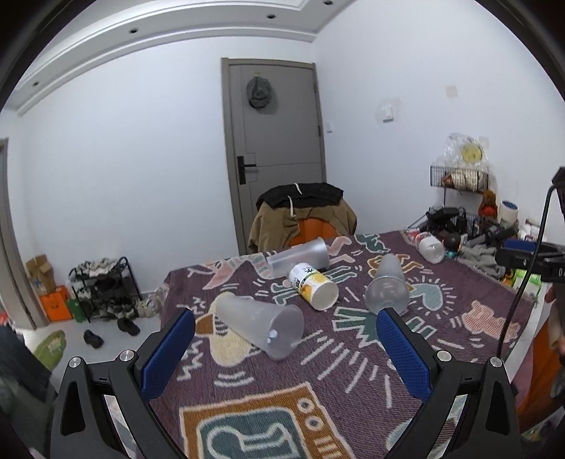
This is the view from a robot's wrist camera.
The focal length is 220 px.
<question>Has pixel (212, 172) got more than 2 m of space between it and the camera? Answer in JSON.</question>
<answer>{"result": false}</answer>
